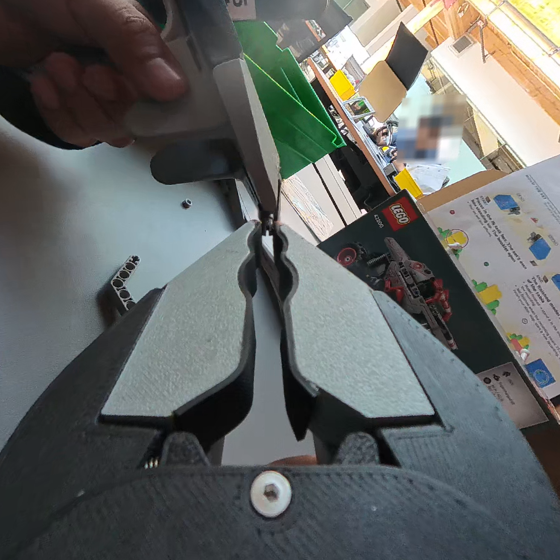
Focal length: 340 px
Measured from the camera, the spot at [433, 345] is 82 mm away.
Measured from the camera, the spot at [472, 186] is 515 mm away.
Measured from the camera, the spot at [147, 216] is 250 mm away.
